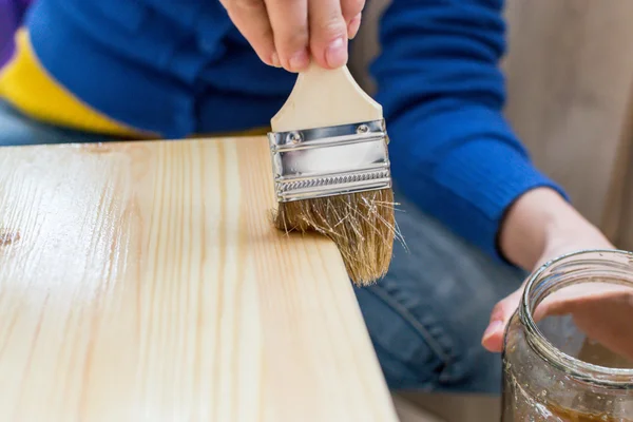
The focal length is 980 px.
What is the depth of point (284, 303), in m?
0.506
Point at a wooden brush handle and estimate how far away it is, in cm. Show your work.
Pixel: (325, 101)
Edge pixels: (272, 118), (369, 96)
Apparent size = √((369 − 272)² + (118 − 96)²) = 99 px
True size ≈ 5.5 cm
Distance = focal length × true size ÷ apparent size = 980 × 5.5 ÷ 99 = 54.4 cm
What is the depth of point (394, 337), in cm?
77.7
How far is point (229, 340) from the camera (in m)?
0.484
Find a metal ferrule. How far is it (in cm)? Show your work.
Pixel: (330, 160)
Edge pixels: (272, 168), (387, 153)
Apparent size = √((387 − 272)² + (168 − 153)²) = 116 px
True size ≈ 6.5 cm
Distance = focal length × true size ÷ apparent size = 980 × 6.5 ÷ 116 = 54.9 cm
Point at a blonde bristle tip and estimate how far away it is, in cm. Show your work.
Pixel: (349, 229)
Edge pixels: (280, 203), (392, 246)
Apparent size = √((392 − 280)² + (246 − 203)²) = 120 px
True size ≈ 6.9 cm
Distance = focal length × true size ÷ apparent size = 980 × 6.9 ÷ 120 = 56.4 cm
